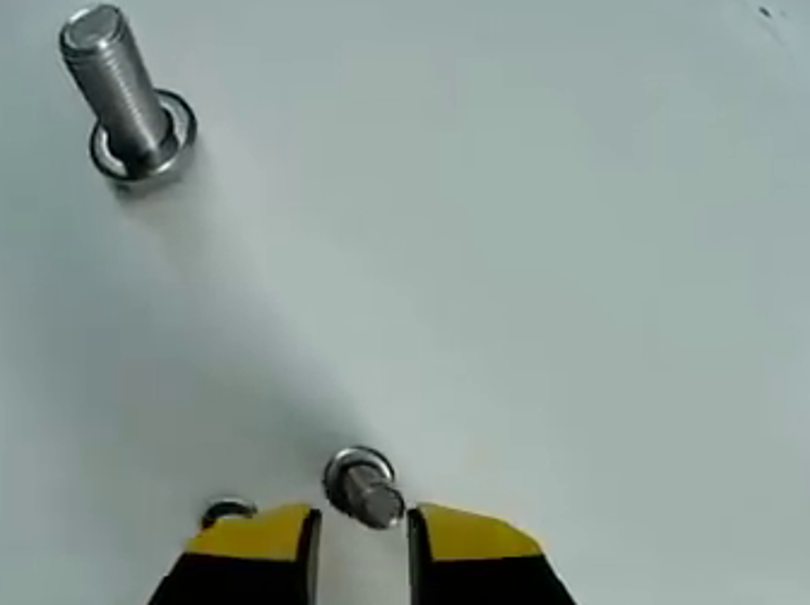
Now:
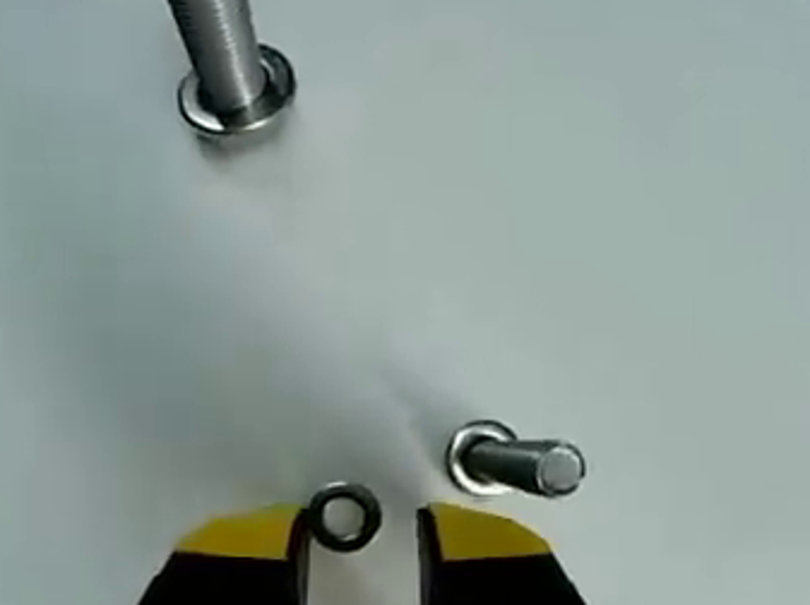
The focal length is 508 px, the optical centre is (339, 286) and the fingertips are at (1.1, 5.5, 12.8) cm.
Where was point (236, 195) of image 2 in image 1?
[146, 234]
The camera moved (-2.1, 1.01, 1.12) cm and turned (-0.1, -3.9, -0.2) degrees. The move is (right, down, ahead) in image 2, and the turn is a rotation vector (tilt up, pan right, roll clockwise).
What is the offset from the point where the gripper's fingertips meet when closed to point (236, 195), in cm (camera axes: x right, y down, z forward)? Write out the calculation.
In image 1: (146, 234)
Lens distortion: too large to triangulate
Estimated depth ≈ 14.9 cm
Right of the camera = (x − centre x) × depth ÷ focal length = (236 − 339) × 14.9 ÷ 508 = -3.0 cm
Down from the camera = (y − centre y) × depth ÷ focal length = (195 − 286) × 14.9 ÷ 508 = -2.7 cm
Offset = (right, down, depth) − fingertips = (-3.0, -2.7, 14.9) − (1.1, 5.5, 12.8) = (-4.1, -8.2, 2.1) cm
If I closed now, would that point be between the fingertips? no
